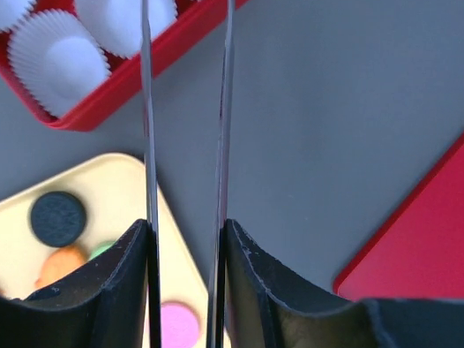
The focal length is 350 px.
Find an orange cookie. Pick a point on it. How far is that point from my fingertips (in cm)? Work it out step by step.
Where the fingertips would meet: at (188, 227), depth: about 14.9 cm
Orange cookie: at (68, 259), depth: about 27.6 cm
Forward = object depth - fingertip depth = 27.6 - 14.9 = 12.7 cm
Right of the fingertips: about -9.9 cm
Down from the fingertips: about 4.3 cm
Total distance = sqrt(forward^2 + right^2 + down^2) = sqrt(12.7^2 + (-9.9)^2 + 4.3^2) = 16.7 cm
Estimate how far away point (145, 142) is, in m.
0.282
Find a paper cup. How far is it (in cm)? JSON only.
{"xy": [58, 62], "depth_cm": 27.2}
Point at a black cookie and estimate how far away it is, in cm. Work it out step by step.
Pixel: (58, 216)
Edges: (30, 219), (86, 219)
Size in pixels = 86 - 30 = 56 px
Actual size: about 4.7 cm
Distance = focal length * actual size / size in pixels = 350 * 4.7 / 56 = 29.4 cm
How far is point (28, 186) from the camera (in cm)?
29.1
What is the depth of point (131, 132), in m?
0.284
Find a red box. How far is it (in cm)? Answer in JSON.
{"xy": [199, 18], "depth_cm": 23.2}
